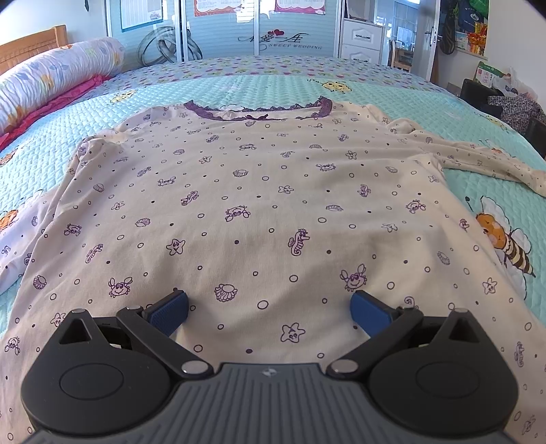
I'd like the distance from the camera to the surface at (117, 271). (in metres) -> 0.143 metres
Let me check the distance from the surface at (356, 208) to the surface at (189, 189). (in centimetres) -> 13.9 centimetres
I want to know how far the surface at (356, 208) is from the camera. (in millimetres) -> 192 millimetres
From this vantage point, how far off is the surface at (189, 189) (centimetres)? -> 21.1 centimetres
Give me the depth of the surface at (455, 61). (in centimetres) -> 148.3 centimetres
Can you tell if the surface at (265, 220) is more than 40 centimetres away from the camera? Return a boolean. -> False
